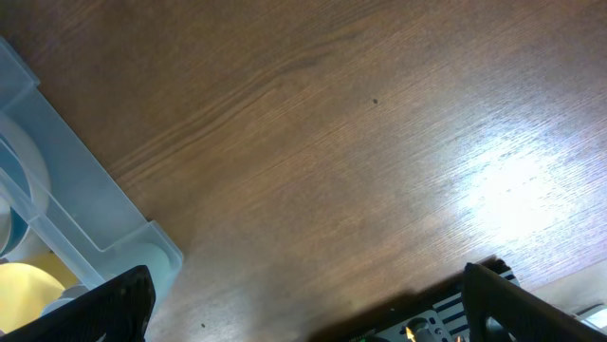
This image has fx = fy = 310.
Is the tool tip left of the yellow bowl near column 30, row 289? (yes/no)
no
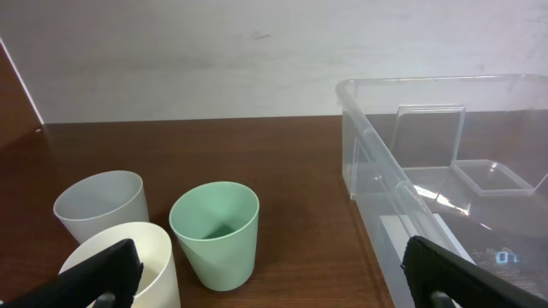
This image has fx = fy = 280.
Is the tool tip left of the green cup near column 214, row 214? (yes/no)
no
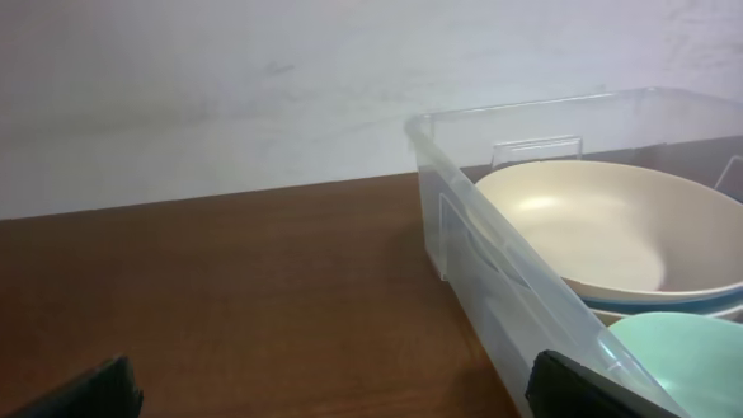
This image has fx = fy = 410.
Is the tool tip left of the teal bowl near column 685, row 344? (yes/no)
yes
